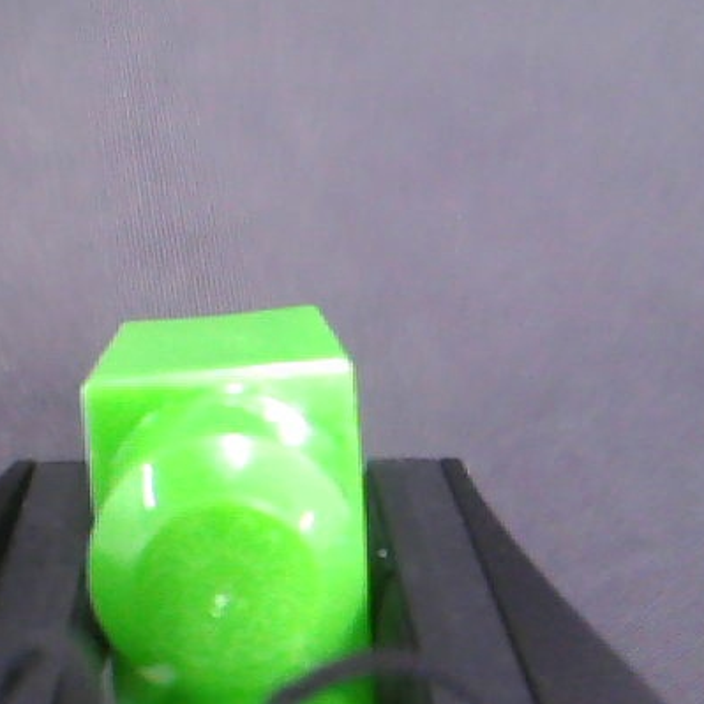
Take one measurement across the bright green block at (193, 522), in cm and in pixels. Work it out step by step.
Real span ~ 2.8 cm
Endpoints: (95, 527), (363, 515)
Span in the image = sqrt((363 - 95)**2 + (527 - 515)**2) = 268 px
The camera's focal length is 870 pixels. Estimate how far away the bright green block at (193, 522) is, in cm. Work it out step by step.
Distance from the camera = focal length * real span / span in the image = 870 * 2.8 / 268 = 9.1 cm
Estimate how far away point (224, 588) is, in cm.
9.0
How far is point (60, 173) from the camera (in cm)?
43.1
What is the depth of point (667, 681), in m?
0.330
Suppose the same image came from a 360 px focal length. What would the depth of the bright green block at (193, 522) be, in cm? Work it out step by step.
Distance from the camera = focal length * real span / span in the image = 360 * 2.8 / 268 = 3.8 cm
